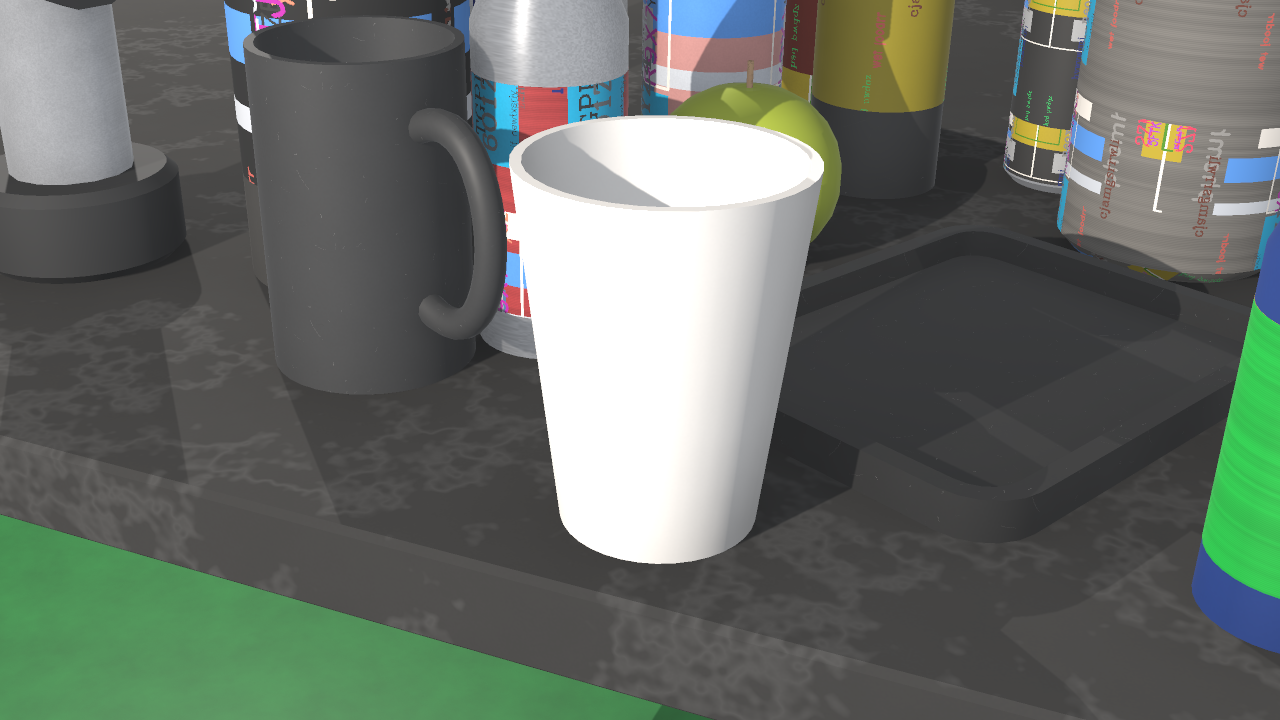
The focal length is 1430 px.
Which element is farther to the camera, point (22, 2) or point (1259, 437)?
point (22, 2)

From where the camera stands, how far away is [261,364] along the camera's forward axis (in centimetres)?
48.0

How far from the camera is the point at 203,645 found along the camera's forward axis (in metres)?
1.434

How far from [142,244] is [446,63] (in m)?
0.179

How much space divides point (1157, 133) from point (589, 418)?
0.291 metres

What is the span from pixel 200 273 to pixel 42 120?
79mm

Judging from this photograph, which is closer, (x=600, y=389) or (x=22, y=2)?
(x=600, y=389)

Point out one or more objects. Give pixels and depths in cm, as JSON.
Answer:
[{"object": "mug", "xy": [372, 201], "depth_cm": 43.4}]

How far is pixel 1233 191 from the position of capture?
53.8 cm

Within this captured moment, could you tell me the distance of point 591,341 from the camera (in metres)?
0.345

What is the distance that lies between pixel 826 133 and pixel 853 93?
9.2 cm

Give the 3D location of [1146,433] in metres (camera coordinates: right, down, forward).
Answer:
(0.149, 0.022, 0.420)

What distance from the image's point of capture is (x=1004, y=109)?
2.571 feet

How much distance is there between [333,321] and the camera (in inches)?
17.76

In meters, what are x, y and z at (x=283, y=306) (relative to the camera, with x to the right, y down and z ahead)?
(-0.115, -0.017, 0.459)

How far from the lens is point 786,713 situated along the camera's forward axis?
1.158 ft

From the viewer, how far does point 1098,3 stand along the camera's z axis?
0.548m

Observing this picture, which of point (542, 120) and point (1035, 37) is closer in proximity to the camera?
point (542, 120)
